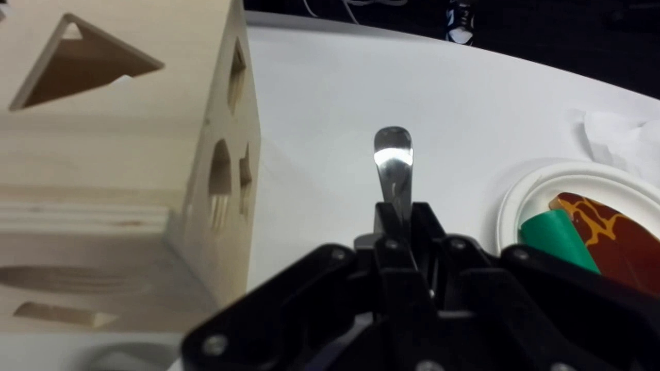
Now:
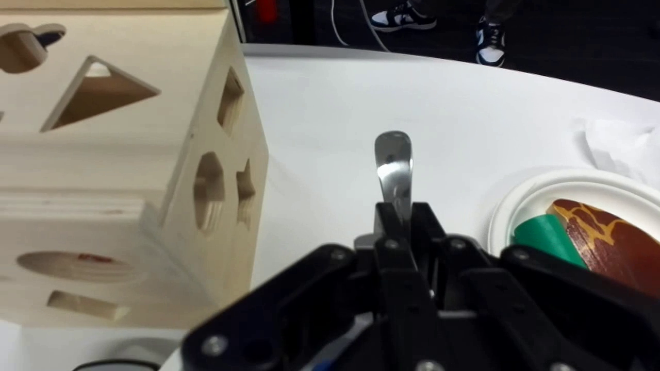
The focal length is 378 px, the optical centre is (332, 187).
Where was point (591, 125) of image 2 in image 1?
[589, 117]
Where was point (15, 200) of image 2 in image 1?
out of view
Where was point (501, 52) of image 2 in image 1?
[470, 34]
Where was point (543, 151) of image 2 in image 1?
[543, 142]
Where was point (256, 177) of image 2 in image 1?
[253, 162]
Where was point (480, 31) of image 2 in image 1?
[451, 11]
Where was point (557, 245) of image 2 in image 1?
[566, 239]
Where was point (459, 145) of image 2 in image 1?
[461, 133]
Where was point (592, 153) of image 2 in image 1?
[591, 146]
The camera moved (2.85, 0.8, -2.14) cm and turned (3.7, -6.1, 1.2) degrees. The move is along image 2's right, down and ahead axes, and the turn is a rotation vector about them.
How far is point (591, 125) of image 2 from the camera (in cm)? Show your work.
Same point in image 1: (589, 117)
Lens distortion: small
With the camera's turn undone = (589, 117) rotated by (-3.7, 6.1, -1.2) degrees = (648, 131)
Shift in x = 648 − 591 = 57 px
Pixels from centre = 648 − 332 = 316 px
Depth = (focal length × move right − pixels from centre × move ahead) / shift = (378 × 2.85 − 316 × (-2.14)) / 57 = (1077.3 − (-676.24)) / 57 = 1753.54 / 57 = 30.8 cm
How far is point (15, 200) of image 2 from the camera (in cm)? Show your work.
Same point in image 1: out of view, so can't triangulate
Estimated depth ≈ 12.0 cm
